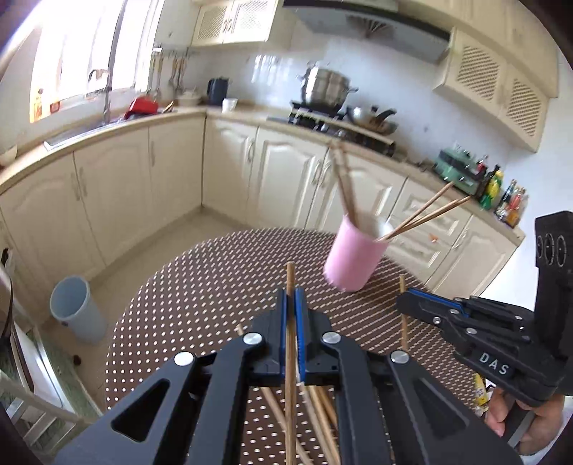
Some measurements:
(1) A tray lid slides in from the camera's right side. Which is hidden first: the pink cup @ (355, 255) or the wooden chopstick @ (267, 393)?
Solution: The pink cup
(2) To carry something from the pink cup @ (355, 255) over to the wooden chopstick @ (267, 393), which direction in the camera image does the arm travel, left or right?
Solution: Left
